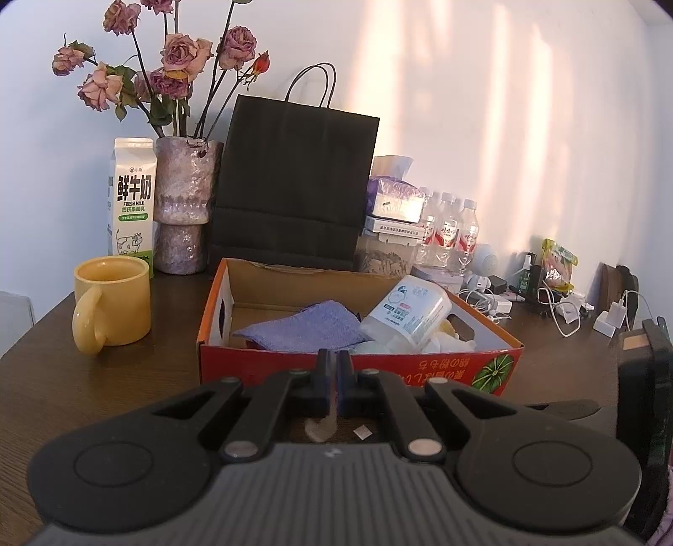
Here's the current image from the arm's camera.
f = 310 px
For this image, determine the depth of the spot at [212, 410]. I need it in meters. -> 0.07
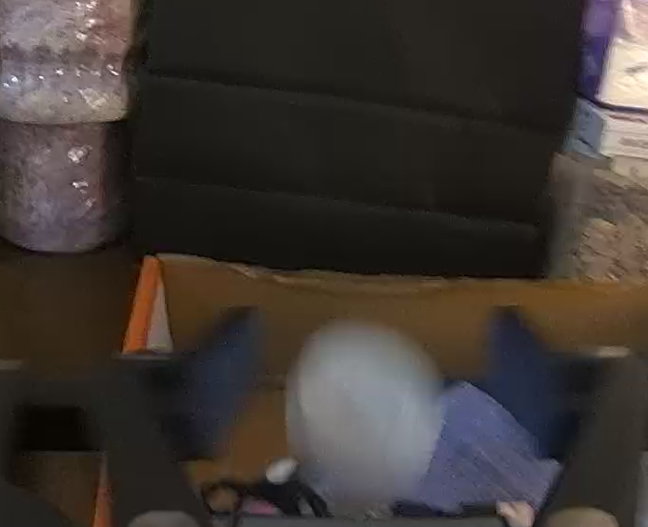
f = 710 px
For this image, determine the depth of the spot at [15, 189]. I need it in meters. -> 0.44
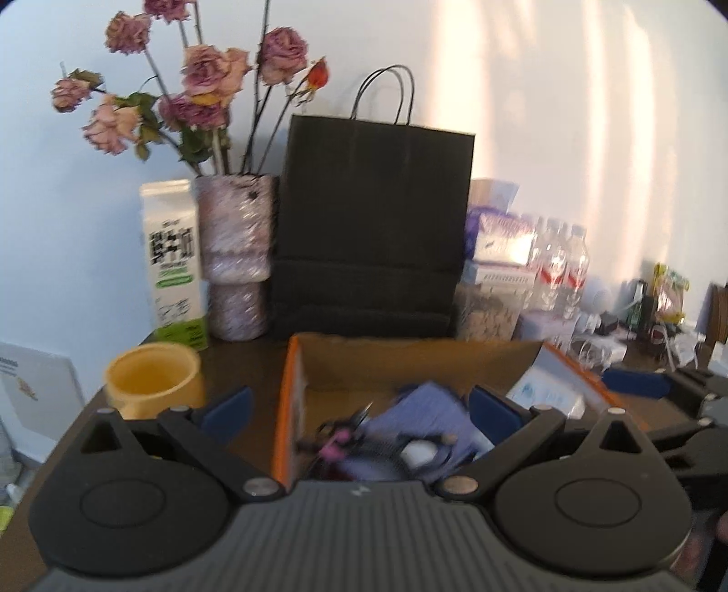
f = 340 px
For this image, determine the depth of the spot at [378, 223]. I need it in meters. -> 0.45
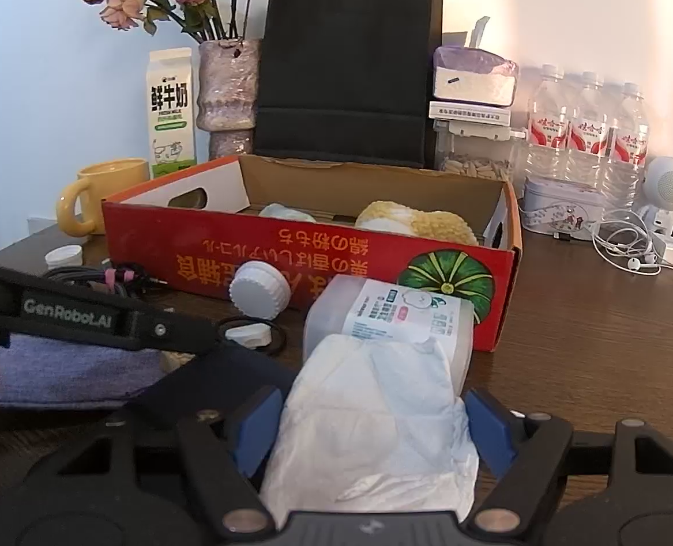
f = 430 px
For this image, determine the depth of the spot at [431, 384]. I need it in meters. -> 0.15
